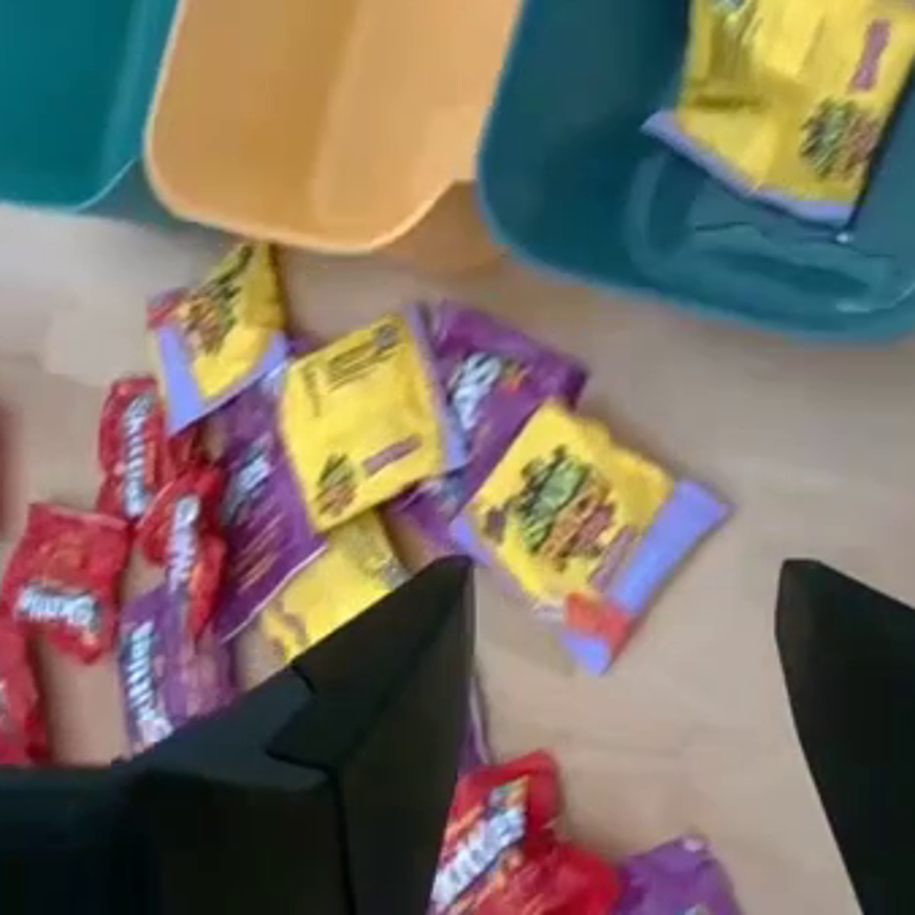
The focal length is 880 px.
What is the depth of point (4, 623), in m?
0.455
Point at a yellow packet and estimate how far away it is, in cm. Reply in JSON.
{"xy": [372, 437], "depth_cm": 34.6}
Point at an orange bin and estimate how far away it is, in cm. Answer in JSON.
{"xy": [337, 36], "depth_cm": 38.0}
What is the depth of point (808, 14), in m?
0.263
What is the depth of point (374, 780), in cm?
6.4
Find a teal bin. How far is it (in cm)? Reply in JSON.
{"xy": [607, 209], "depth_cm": 30.9}
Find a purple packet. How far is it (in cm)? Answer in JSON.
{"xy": [672, 875], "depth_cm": 29.2}
